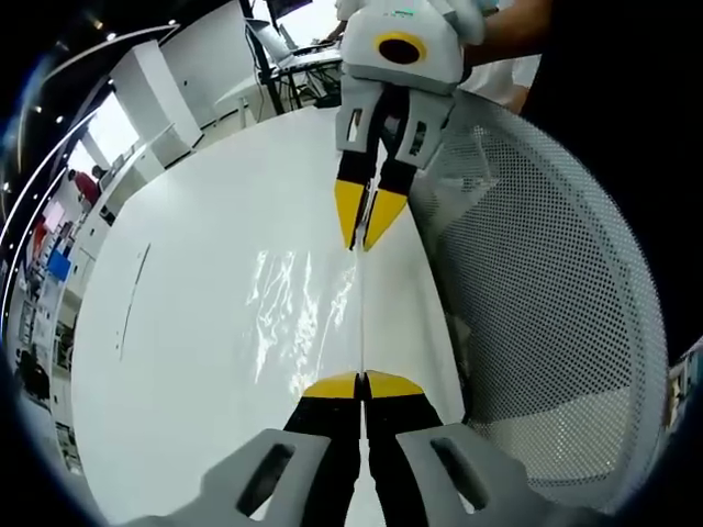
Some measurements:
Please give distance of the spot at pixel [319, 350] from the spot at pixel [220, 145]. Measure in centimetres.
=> Around 76.1 centimetres, point to point.
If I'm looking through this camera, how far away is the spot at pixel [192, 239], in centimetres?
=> About 37.1 centimetres from the camera.
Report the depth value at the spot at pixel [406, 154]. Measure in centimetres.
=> It's 15.3 centimetres away.
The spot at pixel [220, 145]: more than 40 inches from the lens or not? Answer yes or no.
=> No.
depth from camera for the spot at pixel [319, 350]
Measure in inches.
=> The camera is 9.1 inches from the spot at pixel [319, 350].
